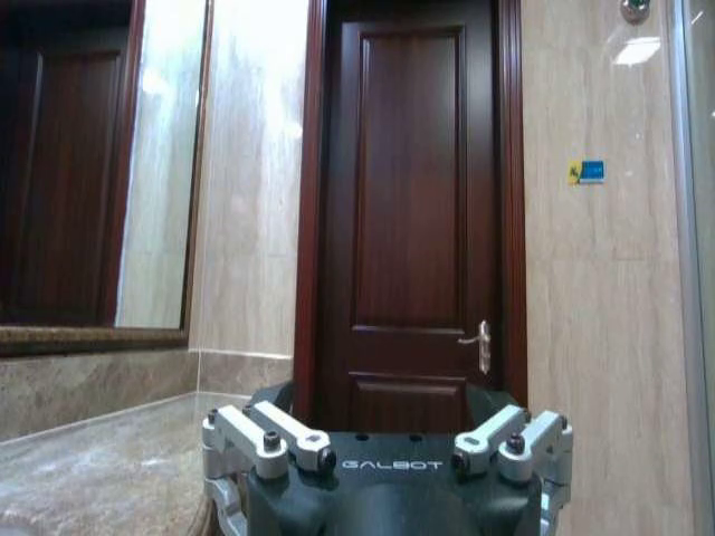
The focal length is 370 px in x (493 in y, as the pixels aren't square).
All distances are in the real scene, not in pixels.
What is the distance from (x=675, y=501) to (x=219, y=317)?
5.182 feet

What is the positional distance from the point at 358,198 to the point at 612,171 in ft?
2.99

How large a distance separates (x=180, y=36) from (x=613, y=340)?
6.092 feet

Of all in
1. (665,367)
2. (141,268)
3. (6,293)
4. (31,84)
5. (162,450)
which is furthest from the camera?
(31,84)

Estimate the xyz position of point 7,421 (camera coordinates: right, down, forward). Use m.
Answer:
(-0.669, 0.212, 0.676)

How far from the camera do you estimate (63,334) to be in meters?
0.77

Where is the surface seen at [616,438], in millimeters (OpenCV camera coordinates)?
(815, 405, 1160)

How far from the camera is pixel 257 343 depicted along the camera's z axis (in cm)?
132.2

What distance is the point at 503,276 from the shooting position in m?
1.27

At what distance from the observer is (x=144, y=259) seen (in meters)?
1.40

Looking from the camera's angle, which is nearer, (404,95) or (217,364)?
(217,364)

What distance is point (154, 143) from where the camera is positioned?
1.46 metres

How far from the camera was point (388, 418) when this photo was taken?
1.33 m

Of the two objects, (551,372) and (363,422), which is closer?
(551,372)

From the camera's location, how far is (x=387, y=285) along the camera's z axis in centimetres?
138.8

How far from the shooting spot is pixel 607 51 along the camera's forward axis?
1.31 meters

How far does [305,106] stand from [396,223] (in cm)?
48.5

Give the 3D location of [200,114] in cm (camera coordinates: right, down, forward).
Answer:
(-60.9, -44.0, 134.6)

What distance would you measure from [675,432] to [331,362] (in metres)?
1.14

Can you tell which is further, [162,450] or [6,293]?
[6,293]

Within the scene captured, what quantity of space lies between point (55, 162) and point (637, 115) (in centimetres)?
240.9

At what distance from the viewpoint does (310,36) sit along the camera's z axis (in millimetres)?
1415

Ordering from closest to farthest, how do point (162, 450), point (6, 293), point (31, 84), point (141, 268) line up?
1. point (162, 450)
2. point (141, 268)
3. point (6, 293)
4. point (31, 84)
